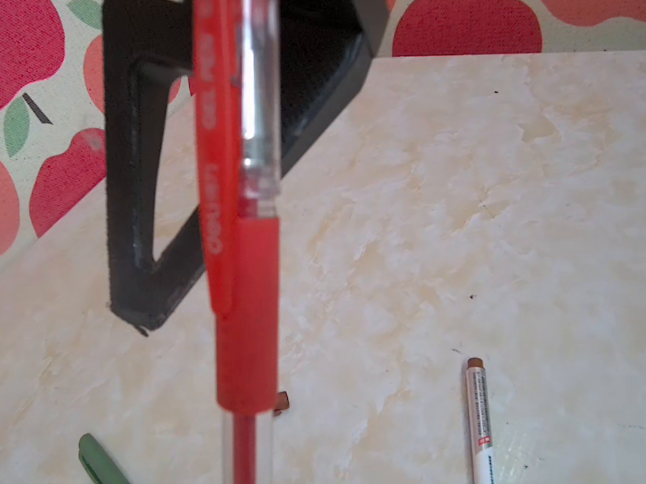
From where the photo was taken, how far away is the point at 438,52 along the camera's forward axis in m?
0.685

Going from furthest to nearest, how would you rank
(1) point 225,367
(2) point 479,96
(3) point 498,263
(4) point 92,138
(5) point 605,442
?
1. (4) point 92,138
2. (2) point 479,96
3. (3) point 498,263
4. (5) point 605,442
5. (1) point 225,367

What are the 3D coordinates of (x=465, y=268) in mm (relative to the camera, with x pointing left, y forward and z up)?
(-103, 364, -21)

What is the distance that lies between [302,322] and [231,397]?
0.953 ft

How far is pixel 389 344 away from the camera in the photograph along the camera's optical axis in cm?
32.5

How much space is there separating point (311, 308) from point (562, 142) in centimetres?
26.6

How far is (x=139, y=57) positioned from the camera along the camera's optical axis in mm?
89

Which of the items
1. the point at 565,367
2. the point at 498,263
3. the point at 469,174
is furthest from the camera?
the point at 469,174

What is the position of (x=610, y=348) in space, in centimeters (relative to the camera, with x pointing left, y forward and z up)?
(-16.8, 30.0, -6.2)

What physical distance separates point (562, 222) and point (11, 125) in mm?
588

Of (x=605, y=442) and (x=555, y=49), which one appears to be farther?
(x=555, y=49)

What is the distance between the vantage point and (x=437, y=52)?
0.687 meters

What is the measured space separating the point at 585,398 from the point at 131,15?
295 mm

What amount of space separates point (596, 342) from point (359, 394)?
0.477ft

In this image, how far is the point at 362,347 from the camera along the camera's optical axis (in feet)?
1.072

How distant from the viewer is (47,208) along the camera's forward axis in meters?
0.558

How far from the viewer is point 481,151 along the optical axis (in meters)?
0.462

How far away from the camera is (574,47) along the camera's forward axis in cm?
61.2

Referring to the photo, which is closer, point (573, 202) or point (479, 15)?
point (573, 202)

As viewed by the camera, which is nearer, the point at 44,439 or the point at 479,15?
the point at 44,439

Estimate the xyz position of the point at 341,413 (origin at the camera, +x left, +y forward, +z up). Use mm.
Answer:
(-10, 293, -106)

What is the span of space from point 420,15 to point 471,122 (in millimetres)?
239

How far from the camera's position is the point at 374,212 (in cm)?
42.9
